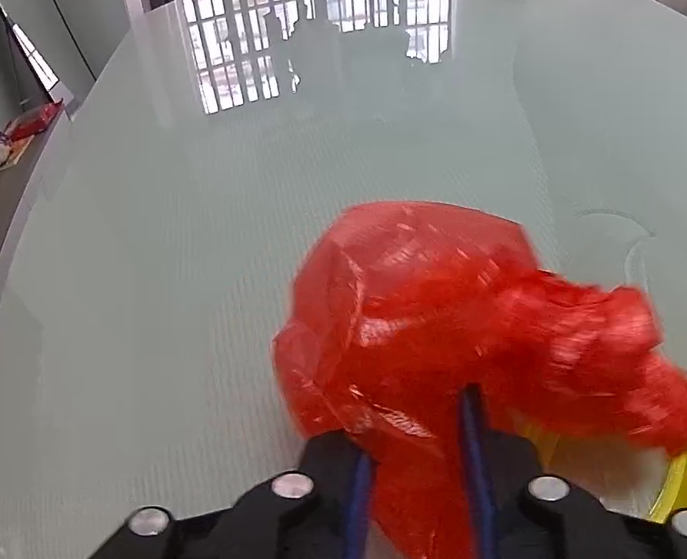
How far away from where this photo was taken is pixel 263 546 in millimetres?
63

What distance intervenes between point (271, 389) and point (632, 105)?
341mm

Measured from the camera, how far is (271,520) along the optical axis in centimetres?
6.9

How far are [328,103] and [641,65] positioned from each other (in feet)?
1.029

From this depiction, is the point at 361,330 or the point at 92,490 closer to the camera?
the point at 361,330

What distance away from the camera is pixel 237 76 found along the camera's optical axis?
1.314ft

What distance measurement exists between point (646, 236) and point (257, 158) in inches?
9.49

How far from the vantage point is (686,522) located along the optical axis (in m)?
0.055

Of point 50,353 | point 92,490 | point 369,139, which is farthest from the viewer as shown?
point 369,139

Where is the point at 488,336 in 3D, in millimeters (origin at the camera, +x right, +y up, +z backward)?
(33, -13, -106)

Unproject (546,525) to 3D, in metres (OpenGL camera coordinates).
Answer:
(0.032, -0.041, -0.065)

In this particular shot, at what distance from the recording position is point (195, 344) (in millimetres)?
207

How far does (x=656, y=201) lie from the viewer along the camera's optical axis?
23.2cm

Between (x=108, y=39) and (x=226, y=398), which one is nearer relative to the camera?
(x=226, y=398)

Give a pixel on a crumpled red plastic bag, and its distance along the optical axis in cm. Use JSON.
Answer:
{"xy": [443, 318], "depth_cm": 10.5}

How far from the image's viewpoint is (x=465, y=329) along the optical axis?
0.105 m

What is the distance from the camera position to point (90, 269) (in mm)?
251

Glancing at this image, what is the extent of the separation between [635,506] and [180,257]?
0.791 ft

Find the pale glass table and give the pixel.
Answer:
(343, 110)
